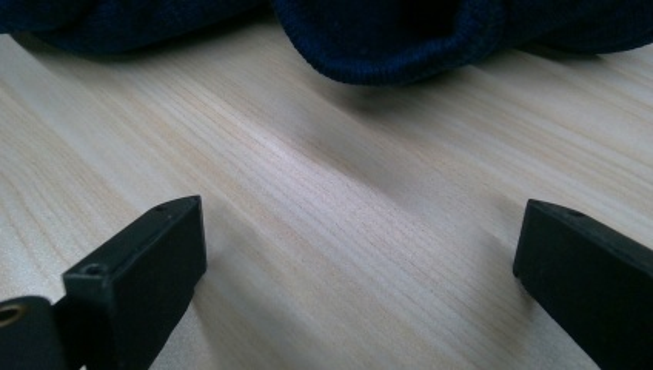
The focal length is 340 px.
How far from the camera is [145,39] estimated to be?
0.435ft

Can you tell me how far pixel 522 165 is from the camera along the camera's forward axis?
0.117 m

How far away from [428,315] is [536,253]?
0.033 metres

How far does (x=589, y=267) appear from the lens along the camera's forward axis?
0.064 m

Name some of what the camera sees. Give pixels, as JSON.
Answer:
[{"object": "garment", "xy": [401, 37]}]

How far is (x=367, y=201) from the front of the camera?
11.0cm

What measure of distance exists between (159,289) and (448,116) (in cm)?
11.1

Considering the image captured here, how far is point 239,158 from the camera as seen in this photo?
0.118 meters

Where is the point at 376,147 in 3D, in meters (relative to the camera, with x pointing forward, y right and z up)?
(0.120, 0.018, 0.013)

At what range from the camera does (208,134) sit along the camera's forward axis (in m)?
0.122

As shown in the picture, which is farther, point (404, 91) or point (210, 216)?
point (404, 91)

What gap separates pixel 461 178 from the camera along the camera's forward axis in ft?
0.375

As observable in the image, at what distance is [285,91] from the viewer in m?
0.131

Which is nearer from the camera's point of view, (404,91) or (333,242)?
(333,242)

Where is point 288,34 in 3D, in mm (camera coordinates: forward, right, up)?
(100, -11, 45)

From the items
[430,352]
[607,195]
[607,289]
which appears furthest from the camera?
[607,195]

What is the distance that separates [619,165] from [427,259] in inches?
3.14

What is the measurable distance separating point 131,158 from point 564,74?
17.1 centimetres
